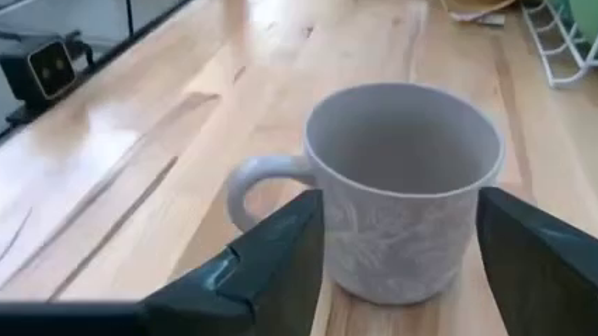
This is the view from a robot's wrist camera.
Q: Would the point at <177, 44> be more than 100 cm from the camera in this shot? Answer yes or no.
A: no
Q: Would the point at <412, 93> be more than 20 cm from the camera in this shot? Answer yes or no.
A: yes
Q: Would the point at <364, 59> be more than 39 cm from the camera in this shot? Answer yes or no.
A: yes
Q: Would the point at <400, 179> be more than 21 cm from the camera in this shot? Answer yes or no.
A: yes
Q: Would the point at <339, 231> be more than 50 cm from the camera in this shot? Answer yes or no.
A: no
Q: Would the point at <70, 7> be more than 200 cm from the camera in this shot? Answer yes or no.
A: yes
